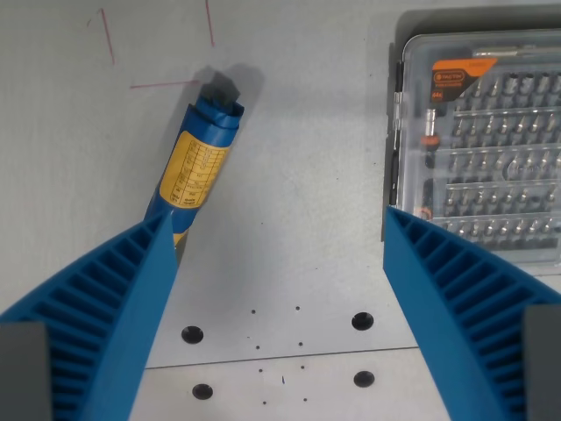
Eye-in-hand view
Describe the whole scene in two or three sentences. A pale grey work surface with dark round holes and a few red marks is seen from above, between two blue gripper fingers. A dark blue cylindrical object with a yellow printed label lies on the left. On the right is a clear-lidded case holding rows of small metal bits and an orange and black tool.
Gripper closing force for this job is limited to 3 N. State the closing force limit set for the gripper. The closing force limit is 3 N.
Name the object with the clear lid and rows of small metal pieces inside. A screwdriver bit set
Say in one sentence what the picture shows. A gripper with two blue fingers is held over a pale grey surface with a blue and yellow cylindrical object and a clear-lidded case of small metal bits.
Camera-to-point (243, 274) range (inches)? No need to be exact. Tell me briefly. About 16 inches from the camera.
